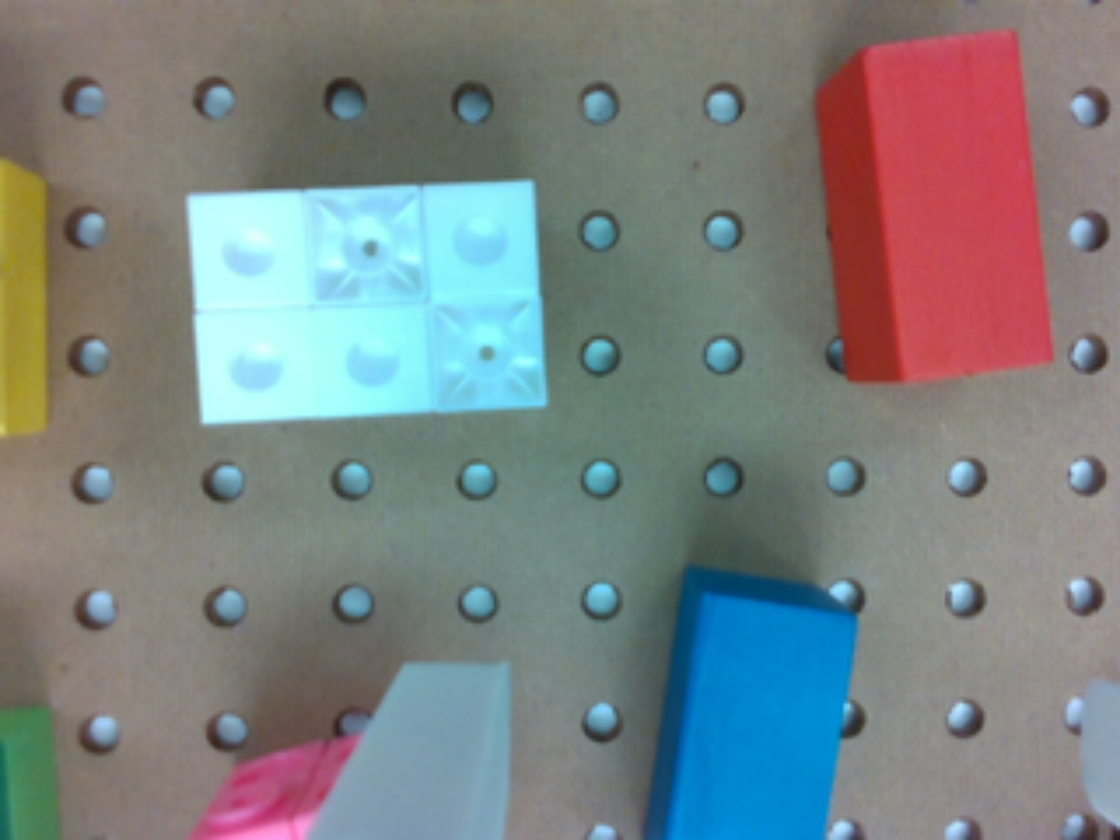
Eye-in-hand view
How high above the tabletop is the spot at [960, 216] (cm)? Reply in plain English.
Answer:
It's 3.0 cm up.
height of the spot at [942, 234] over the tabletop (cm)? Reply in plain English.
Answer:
Its height is 3.0 cm.
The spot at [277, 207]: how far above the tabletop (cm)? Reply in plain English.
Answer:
It's 3.8 cm up.
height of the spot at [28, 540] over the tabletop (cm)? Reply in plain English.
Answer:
It's 0.0 cm up.
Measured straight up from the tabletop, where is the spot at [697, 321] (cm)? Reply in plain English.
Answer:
It's 0.0 cm up.
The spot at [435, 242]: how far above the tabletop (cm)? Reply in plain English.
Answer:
Its height is 3.7 cm.
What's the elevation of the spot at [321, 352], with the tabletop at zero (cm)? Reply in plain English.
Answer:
Its height is 3.8 cm.
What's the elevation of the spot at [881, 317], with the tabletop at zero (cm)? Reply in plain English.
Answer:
It's 2.4 cm up.
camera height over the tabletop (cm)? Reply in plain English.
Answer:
It's 21.9 cm up.
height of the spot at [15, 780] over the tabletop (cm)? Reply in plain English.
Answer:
It's 1.7 cm up.
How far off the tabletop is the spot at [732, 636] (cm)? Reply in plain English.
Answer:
Its height is 2.9 cm.
